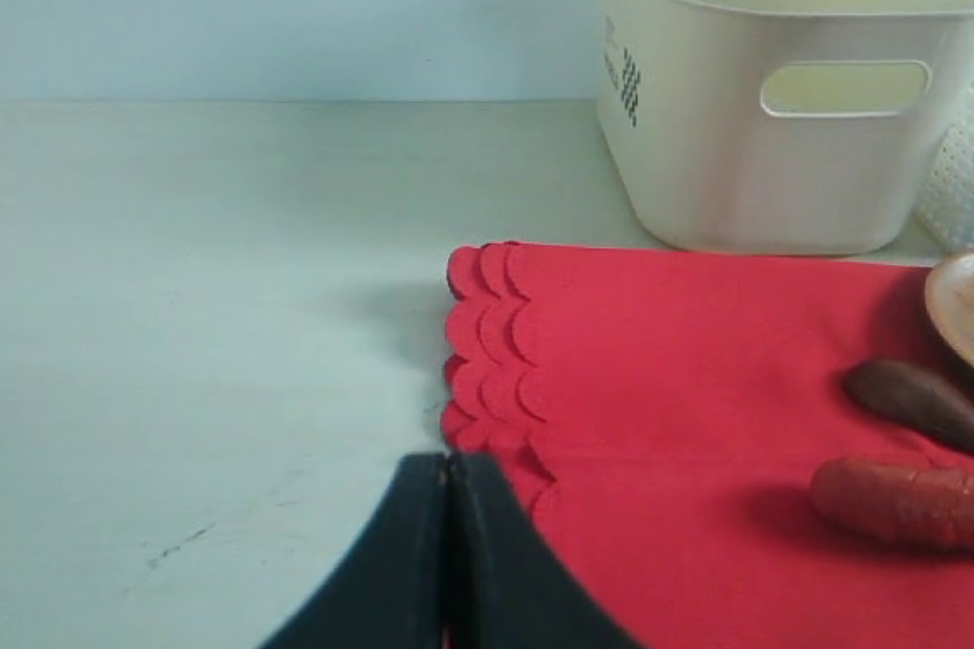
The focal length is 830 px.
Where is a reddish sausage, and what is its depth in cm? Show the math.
Position in the image: (886, 502)
Edges: (897, 543), (907, 469)
Apparent size = √((907 − 897)² + (543 − 469)²) = 75 px
True size ≈ 2.7 cm
Depth = focal length × true size ÷ apparent size = 830 × 2.7 ÷ 75 = 29.9 cm
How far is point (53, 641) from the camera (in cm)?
28.9
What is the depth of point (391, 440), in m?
0.365
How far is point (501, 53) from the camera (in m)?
0.645
